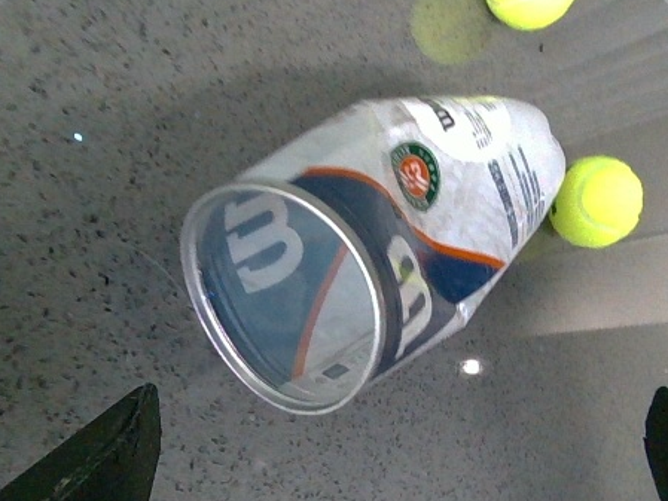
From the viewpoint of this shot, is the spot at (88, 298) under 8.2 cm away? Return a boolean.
false
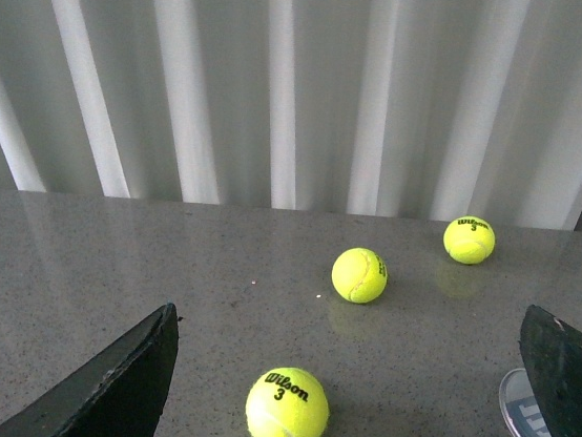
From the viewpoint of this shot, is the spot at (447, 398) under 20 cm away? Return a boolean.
false
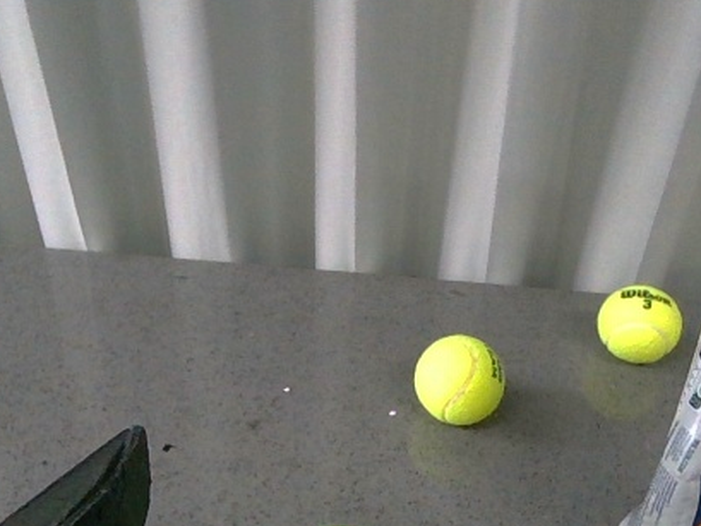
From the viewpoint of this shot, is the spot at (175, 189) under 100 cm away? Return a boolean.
true
